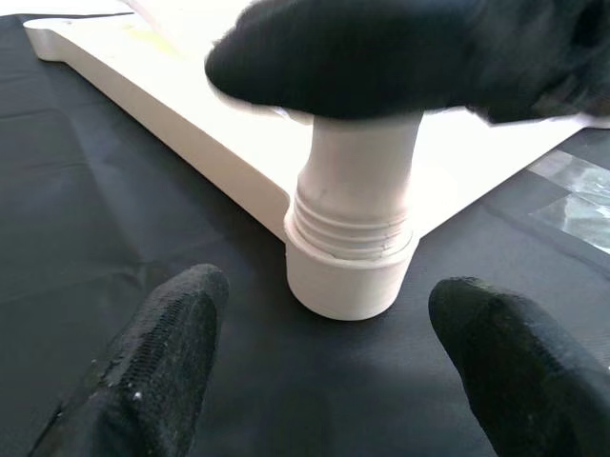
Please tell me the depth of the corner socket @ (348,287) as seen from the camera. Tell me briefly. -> Looks like 0.131 m.
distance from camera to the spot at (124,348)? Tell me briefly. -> Looks like 0.063 m.
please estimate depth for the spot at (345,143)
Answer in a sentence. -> I'd say 0.102 m.
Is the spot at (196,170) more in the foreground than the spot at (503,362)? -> No.
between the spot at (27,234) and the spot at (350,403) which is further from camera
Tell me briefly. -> Probably the spot at (27,234).
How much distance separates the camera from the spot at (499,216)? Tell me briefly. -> Close to 0.207 m.
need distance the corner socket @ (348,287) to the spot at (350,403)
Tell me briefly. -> ~0.038 m
